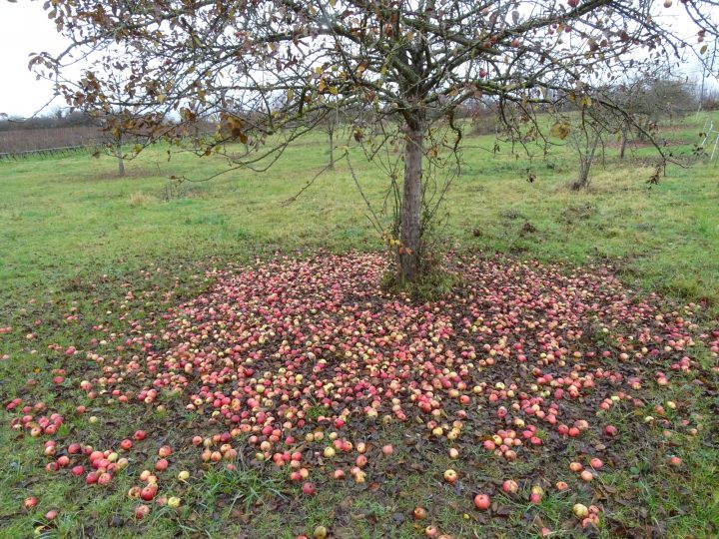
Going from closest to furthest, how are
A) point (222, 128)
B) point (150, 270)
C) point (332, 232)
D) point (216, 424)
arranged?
point (222, 128)
point (216, 424)
point (150, 270)
point (332, 232)

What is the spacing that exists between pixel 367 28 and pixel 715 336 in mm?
4897

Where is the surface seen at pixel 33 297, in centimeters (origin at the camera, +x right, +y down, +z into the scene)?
(-513, 45, 671)

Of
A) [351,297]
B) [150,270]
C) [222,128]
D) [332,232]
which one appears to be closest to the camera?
[222,128]

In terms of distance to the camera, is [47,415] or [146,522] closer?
[146,522]

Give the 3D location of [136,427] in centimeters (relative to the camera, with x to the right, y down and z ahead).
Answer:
(-197, 139, 376)

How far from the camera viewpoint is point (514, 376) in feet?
13.9

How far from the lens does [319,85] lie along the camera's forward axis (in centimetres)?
269

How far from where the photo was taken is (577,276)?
661cm

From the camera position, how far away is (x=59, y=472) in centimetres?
329

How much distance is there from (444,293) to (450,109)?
2778 millimetres

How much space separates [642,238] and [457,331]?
17.3 feet

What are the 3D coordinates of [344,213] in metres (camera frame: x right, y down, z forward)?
(-0.41, -1.48, 11.21)

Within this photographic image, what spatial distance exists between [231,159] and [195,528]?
263 centimetres

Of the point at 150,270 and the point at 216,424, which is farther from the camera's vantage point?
the point at 150,270

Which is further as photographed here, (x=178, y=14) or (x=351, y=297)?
(x=351, y=297)

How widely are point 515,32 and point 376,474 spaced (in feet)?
11.7

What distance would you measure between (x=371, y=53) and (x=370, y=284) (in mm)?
3216

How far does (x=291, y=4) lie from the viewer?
320cm

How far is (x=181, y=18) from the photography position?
3100mm

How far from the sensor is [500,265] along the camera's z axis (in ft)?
23.5

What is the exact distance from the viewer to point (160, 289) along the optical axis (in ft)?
22.3

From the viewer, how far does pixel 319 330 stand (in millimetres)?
5152
